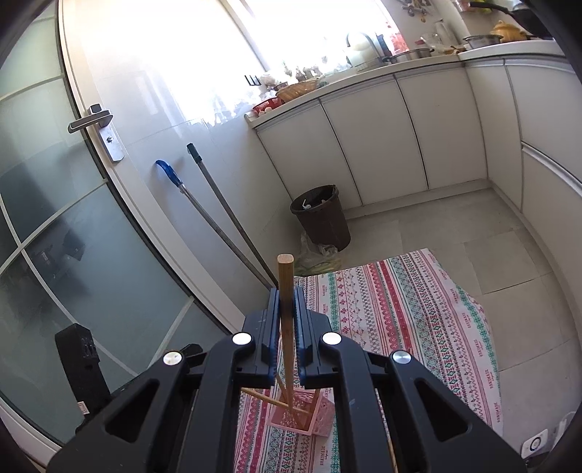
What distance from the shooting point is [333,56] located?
1164mm

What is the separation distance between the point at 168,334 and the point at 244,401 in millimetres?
235

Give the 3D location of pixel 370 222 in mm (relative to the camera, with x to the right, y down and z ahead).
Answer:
(478, -105, 1222)

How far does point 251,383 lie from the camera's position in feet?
0.21

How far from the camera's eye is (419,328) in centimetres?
36.9

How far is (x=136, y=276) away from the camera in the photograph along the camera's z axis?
16.22 inches

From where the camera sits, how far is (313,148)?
1113mm

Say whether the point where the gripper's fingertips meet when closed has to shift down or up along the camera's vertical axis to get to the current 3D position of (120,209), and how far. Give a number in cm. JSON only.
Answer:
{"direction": "up", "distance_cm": 10.6}

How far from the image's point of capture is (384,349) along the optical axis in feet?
1.25

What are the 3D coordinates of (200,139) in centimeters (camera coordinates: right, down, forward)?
(-34.6, -39.9, 77.9)

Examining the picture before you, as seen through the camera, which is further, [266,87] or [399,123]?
[266,87]

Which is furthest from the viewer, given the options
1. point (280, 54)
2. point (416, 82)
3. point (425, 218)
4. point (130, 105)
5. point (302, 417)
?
point (280, 54)

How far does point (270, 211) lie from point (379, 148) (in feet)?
2.12

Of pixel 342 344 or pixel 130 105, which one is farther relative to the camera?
pixel 130 105

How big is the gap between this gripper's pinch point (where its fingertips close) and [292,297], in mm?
23

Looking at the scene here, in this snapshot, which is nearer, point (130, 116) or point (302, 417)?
point (302, 417)

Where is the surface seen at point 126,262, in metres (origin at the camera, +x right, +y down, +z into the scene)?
(-0.350, 0.049, 0.394)

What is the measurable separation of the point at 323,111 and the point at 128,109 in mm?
868

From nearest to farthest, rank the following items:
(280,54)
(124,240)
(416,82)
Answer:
1. (124,240)
2. (416,82)
3. (280,54)

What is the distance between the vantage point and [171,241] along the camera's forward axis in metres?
0.50

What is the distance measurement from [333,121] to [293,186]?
1.500 ft

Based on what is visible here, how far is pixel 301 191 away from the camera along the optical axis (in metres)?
1.29

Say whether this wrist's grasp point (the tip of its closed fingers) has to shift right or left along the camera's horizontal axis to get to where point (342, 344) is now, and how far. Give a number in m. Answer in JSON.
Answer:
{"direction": "right", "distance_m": 0.019}

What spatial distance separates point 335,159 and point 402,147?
0.36 metres

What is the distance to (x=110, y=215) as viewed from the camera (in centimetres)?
37.3

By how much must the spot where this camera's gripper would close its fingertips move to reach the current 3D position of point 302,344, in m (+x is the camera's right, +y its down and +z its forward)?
(0.004, 0.002, -0.053)

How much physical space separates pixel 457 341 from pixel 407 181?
961 mm
